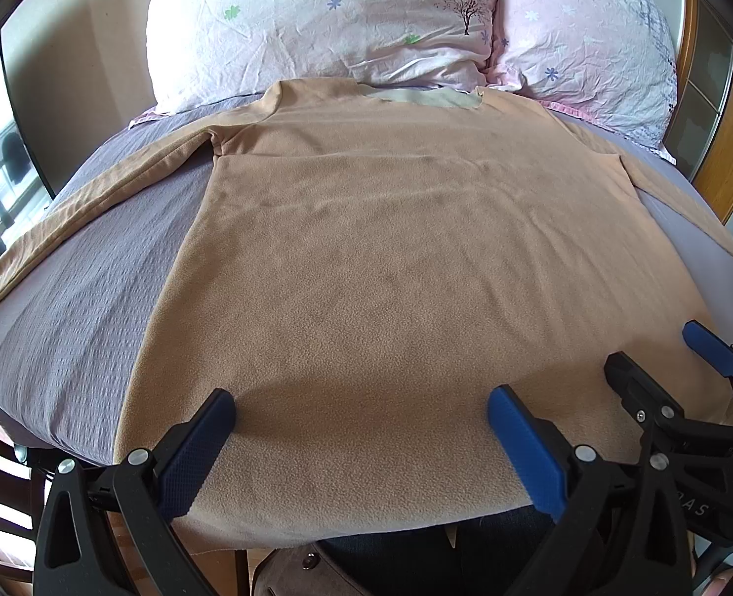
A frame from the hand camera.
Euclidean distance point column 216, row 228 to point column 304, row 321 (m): 0.089
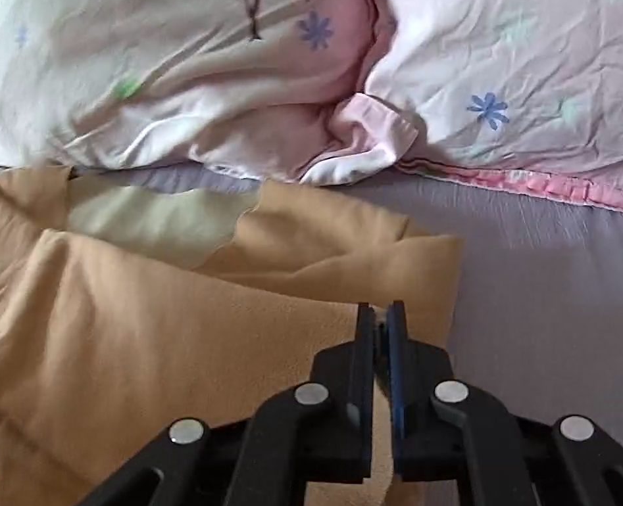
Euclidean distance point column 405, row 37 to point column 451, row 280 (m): 0.144
